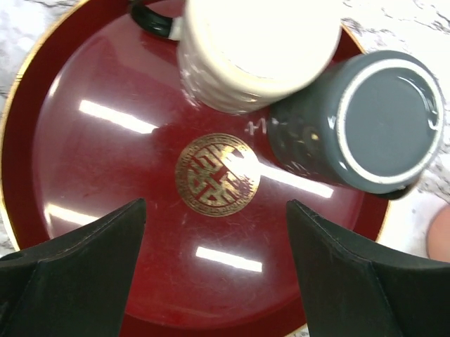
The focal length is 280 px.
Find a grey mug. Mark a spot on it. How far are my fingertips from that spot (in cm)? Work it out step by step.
Where the fingertips would meet: at (215, 206), depth ≈ 14.9 cm
Grey mug: at (373, 119), depth ≈ 15.4 cm
Forward = object depth - fingertip depth = 15.4 - 14.9 = 0.5 cm
Right of the fingertips ≈ 8.9 cm
Down from the fingertips ≈ -4.8 cm
Straight-line distance = √(forward² + right² + down²) = √(0.5² + 8.9² + (-4.8)²) = 10.1 cm
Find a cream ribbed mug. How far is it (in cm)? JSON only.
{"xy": [256, 49], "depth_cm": 13.8}
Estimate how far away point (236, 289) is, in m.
0.25
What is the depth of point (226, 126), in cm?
22.6
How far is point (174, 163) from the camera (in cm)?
22.3
